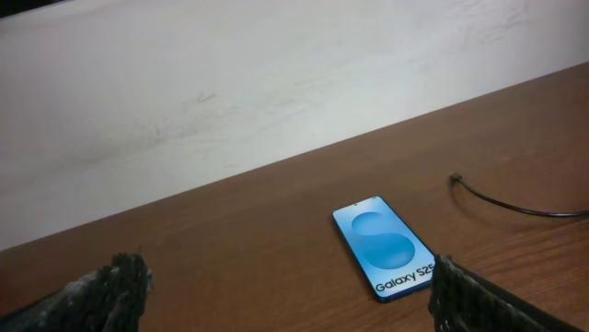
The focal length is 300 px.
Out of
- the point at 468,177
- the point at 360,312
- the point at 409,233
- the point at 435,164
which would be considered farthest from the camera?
the point at 435,164

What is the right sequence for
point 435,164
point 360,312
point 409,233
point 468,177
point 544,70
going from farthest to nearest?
point 544,70 > point 435,164 > point 468,177 > point 409,233 > point 360,312

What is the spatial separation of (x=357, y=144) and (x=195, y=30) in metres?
0.37

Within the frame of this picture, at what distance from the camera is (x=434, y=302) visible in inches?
3.73

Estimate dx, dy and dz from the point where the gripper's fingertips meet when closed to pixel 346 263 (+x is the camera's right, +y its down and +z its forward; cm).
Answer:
(6.0, 7.7, 24.9)

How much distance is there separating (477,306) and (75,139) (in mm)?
676

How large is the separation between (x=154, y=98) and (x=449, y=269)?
1.912 ft

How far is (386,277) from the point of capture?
12.00 inches

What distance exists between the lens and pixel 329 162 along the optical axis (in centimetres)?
58.0

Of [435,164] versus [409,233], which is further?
[435,164]

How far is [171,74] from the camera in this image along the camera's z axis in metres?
0.54

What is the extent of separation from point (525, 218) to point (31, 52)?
0.76 m

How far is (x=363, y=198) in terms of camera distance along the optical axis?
449mm

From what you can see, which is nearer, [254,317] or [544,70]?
[254,317]

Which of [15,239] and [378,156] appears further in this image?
[15,239]

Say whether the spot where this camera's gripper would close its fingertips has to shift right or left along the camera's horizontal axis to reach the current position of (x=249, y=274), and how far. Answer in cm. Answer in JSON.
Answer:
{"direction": "left", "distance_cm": 5.5}

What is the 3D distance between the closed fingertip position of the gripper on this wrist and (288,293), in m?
0.26

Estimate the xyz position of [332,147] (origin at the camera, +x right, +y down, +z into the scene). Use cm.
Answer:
(8.0, -4.2, 64.1)

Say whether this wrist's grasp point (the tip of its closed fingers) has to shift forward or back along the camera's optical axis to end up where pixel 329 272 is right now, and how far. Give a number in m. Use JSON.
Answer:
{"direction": "forward", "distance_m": 0.244}

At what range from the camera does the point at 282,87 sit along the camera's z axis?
23.19 inches

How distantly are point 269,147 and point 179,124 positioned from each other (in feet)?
0.60

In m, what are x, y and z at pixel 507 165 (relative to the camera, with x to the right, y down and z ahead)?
(0.305, -0.002, 0.425)

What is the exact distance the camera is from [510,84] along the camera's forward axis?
0.68m

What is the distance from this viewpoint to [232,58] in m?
0.55

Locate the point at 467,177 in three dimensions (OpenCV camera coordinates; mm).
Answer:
(246, 15, 425)

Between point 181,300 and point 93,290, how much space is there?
33.3cm

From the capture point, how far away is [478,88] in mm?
665
